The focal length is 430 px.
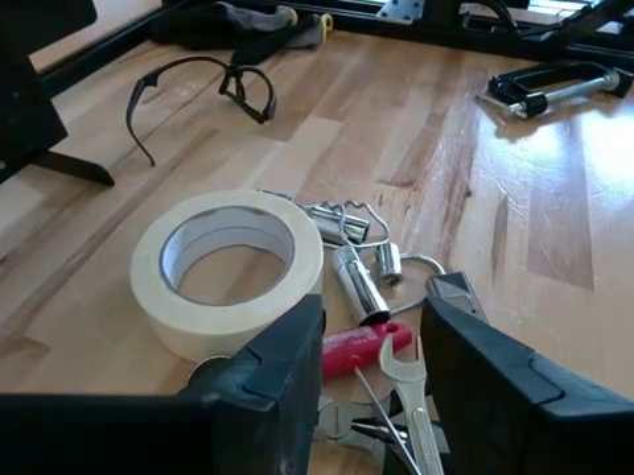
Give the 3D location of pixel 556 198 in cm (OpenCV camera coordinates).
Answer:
(20.5, -3.3, 36.3)

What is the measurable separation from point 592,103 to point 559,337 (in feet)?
1.10

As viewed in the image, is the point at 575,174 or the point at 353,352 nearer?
the point at 353,352

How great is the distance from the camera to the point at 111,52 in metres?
0.55

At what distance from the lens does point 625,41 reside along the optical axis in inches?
21.25

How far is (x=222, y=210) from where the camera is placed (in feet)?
0.97

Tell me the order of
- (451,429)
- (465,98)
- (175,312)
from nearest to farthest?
(451,429), (175,312), (465,98)

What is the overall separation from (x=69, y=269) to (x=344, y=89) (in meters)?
0.34

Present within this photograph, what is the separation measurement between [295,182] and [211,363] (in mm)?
188

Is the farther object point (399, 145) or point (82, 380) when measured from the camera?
point (399, 145)

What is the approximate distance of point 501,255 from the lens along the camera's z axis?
319 millimetres

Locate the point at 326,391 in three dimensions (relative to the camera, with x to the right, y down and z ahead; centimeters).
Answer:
(0.6, 8.8, 24.4)

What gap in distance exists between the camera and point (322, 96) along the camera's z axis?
1.583 ft

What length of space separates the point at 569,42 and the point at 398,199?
1.179 feet

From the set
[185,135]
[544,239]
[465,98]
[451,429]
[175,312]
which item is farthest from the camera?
[465,98]

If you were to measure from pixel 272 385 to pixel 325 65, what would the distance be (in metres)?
0.53

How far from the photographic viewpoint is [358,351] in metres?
0.25

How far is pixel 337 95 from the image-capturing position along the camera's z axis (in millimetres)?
485

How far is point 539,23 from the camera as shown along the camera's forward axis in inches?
22.89

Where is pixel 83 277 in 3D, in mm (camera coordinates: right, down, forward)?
(-167, 29, 306)

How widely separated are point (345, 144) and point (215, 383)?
1.231 ft

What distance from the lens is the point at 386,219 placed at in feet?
1.13

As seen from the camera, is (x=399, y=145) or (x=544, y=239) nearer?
(x=544, y=239)
